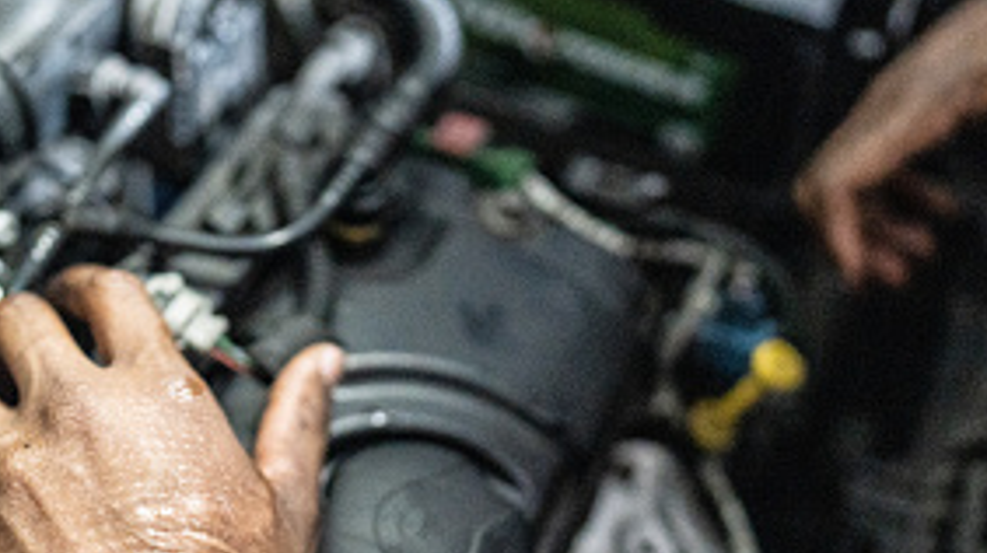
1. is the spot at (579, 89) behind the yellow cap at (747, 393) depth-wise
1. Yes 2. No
1. Yes
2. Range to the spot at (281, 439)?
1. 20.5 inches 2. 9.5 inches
1. 20.5 inches
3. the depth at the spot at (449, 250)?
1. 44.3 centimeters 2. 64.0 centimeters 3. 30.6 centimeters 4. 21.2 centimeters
2. 64.0 centimeters
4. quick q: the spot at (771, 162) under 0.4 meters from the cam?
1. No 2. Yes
1. No
